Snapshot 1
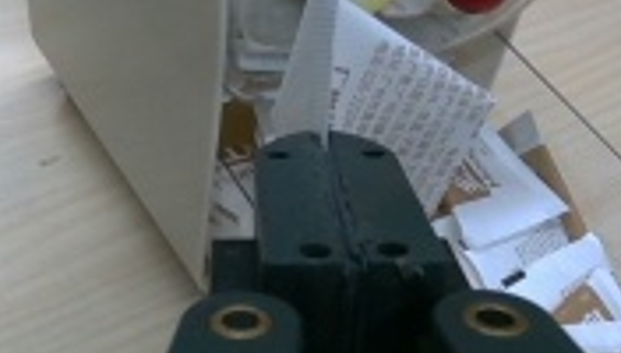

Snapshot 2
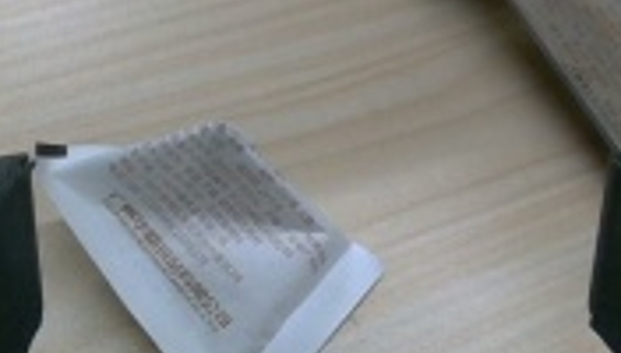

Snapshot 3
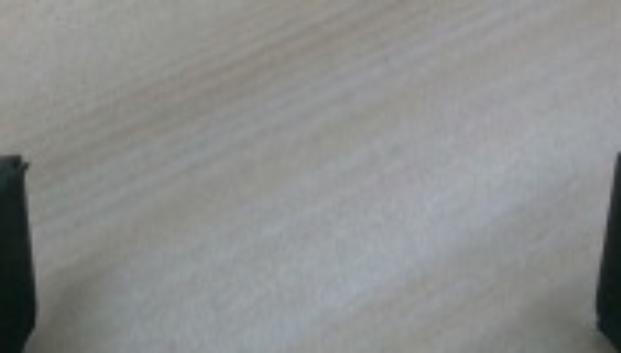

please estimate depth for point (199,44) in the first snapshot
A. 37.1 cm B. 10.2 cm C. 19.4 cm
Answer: C
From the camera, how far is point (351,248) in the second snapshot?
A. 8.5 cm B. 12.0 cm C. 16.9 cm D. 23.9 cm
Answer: C
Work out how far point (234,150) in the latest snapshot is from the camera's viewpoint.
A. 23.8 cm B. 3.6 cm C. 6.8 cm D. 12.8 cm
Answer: D
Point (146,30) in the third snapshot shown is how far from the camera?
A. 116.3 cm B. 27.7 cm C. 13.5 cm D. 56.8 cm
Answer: C
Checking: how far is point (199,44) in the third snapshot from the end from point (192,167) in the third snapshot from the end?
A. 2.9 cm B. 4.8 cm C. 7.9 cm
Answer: B
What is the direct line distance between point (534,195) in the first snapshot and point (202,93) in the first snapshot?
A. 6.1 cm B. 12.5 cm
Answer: B
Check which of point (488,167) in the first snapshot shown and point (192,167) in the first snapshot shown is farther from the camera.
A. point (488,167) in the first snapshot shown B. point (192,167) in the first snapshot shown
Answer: A
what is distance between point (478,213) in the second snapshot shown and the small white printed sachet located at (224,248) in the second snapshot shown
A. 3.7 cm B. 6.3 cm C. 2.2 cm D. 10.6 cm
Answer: B
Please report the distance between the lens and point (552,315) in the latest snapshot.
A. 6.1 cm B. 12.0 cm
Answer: B
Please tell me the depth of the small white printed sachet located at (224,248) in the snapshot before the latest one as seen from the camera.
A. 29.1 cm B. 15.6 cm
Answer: B
